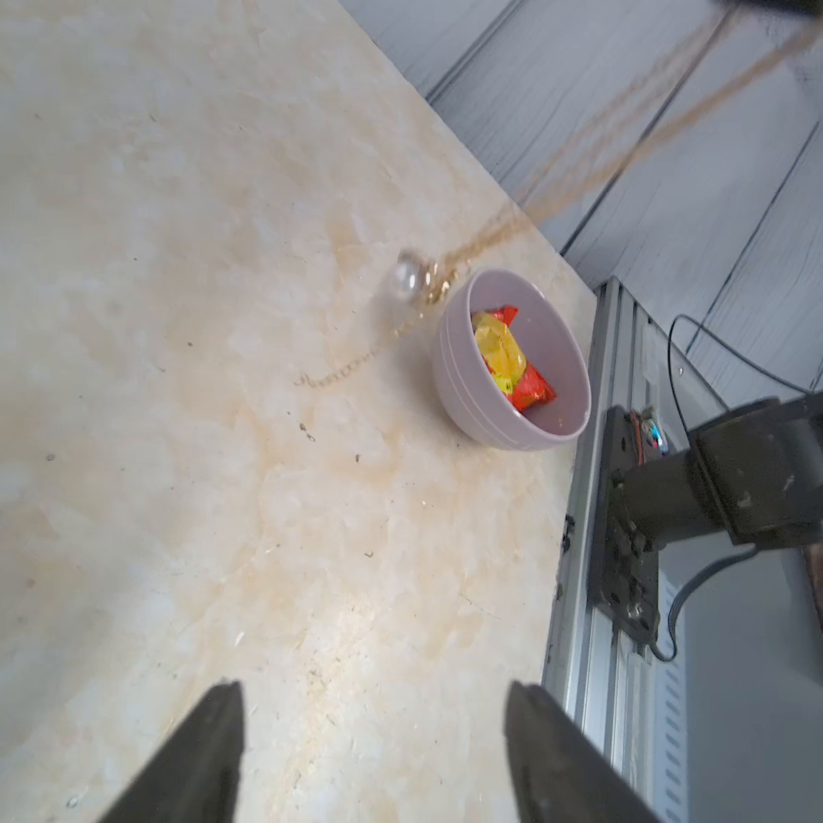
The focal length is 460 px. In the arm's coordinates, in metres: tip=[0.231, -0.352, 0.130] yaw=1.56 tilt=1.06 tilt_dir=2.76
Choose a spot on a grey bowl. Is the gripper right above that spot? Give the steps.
Grey bowl: at (456, 383)
Where the gripper would land: (206, 694)
Error right in the picture: about 0.112 m
Error up in the picture: about 0.151 m
Picture right, in the arm's axes = (cos(yaw), sin(yaw)) = (cos(1.56), sin(1.56)) = (0.011, 1.000)
Picture up, in the arm's axes = (-sin(yaw), cos(yaw)) = (-1.000, 0.011)
Move = error right * picture right + error up * picture up = 0.112 * (0.011, 1.000) + 0.151 * (-1.000, 0.011) = (-0.150, 0.114) m
New position = tip + move = (0.231, -0.352) + (-0.150, 0.114) = (0.081, -0.238) m
Length of the move = sqrt((-0.150)^2 + 0.114^2) = 0.188 m
Lined up (within 0.02 m)? 0.188 >= 0.02, so no
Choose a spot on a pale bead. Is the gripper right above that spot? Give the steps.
Pale bead: at (407, 281)
Where the gripper would land: (206, 694)
Error right in the picture: about 0.109 m
Error up in the picture: about 0.253 m
Picture right, in the arm's axes = (cos(yaw), sin(yaw)) = (cos(1.56), sin(1.56)) = (0.011, 1.000)
Picture up, in the arm's axes = (-sin(yaw), cos(yaw)) = (-1.000, 0.011)
Move = error right * picture right + error up * picture up = 0.109 * (0.011, 1.000) + 0.253 * (-1.000, 0.011) = (-0.252, 0.112) m
New position = tip + move = (0.231, -0.352) + (-0.252, 0.112) = (-0.021, -0.240) m
Length of the move = sqrt((-0.252)^2 + 0.112^2) = 0.276 m
Lined up (within 0.02 m)? 0.276 >= 0.02, so no
